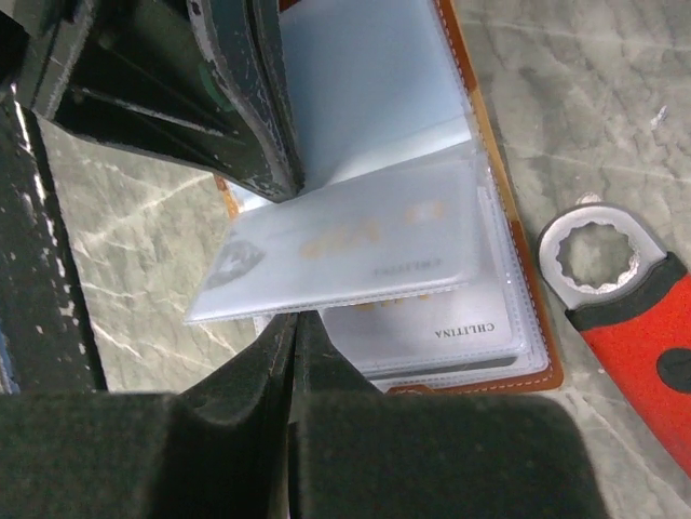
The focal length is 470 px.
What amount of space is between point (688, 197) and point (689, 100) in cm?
2.8

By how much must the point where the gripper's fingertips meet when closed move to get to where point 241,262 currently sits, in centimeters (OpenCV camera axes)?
(-1.9, -1.7, 0.4)

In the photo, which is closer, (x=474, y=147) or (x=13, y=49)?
(x=13, y=49)

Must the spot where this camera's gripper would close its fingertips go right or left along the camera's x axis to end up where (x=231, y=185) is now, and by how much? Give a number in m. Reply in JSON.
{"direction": "left", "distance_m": 0.030}

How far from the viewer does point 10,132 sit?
21.8 centimetres

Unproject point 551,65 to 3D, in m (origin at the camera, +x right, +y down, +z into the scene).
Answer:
(0.063, -0.059, 0.146)

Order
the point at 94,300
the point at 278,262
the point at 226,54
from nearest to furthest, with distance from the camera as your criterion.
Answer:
the point at 226,54 < the point at 278,262 < the point at 94,300

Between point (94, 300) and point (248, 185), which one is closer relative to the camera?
point (248, 185)

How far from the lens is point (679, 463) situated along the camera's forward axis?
0.483ft

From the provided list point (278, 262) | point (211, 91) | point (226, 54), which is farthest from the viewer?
point (278, 262)

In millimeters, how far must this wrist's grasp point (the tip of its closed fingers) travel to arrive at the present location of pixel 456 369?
55

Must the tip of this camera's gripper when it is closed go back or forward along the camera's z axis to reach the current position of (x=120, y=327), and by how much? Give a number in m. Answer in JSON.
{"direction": "forward", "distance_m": 0.074}

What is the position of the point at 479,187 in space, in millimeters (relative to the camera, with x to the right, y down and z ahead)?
(40, -22, 143)

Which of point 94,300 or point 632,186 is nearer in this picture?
point 632,186

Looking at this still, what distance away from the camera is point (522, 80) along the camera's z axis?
0.149 meters

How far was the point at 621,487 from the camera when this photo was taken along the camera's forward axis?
6.53 inches

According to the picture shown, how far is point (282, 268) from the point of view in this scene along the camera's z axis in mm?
142

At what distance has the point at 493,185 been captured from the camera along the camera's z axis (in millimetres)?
152

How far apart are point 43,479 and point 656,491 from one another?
19.3 centimetres

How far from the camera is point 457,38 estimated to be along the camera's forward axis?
0.494 feet

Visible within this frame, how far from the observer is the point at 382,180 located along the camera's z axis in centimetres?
15.3

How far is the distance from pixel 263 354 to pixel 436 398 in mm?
70

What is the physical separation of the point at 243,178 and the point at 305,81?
4.0 cm

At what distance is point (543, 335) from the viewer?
15.9 cm

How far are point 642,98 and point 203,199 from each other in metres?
0.157

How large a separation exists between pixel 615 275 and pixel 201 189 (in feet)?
0.507

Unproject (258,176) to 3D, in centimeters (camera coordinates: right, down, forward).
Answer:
(-2.9, -2.8, 15.6)
